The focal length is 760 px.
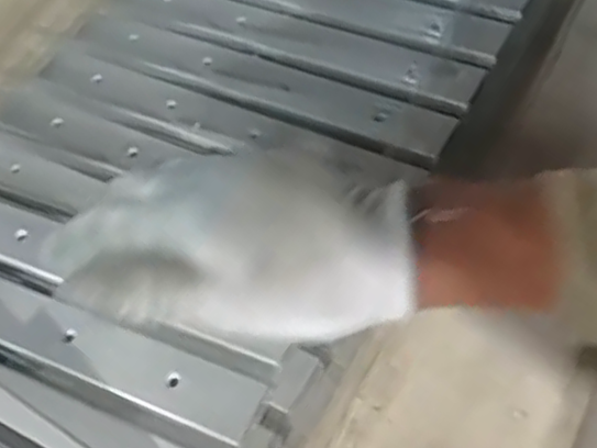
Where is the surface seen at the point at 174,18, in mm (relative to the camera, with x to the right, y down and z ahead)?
(-80, -133, 492)

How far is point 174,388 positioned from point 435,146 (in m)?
0.185

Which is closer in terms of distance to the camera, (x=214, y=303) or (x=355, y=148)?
(x=214, y=303)

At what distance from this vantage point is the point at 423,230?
0.297 meters

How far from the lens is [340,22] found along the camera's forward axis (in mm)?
471

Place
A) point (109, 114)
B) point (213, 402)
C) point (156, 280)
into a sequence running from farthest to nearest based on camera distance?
point (109, 114) → point (213, 402) → point (156, 280)

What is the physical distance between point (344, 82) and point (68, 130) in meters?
0.166

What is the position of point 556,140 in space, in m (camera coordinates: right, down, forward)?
(0.146, -0.048, 0.426)

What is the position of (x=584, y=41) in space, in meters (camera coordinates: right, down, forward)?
(0.176, -0.113, 0.464)

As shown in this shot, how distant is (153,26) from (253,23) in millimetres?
66

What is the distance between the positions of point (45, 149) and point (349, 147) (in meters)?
0.180

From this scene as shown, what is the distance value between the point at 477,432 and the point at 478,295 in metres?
0.089

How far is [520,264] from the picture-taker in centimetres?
28.9

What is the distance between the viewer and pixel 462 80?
1.400ft

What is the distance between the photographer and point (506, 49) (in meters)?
0.437

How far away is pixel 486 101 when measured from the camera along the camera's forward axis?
1.402 feet

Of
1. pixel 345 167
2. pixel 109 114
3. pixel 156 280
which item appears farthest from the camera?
pixel 109 114

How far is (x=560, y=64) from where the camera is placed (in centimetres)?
45.0

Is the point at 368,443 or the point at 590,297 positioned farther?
the point at 368,443

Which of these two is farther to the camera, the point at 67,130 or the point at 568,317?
the point at 67,130

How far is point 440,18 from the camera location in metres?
0.454

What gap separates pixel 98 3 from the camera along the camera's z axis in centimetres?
50.8

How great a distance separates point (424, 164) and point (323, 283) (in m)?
0.132
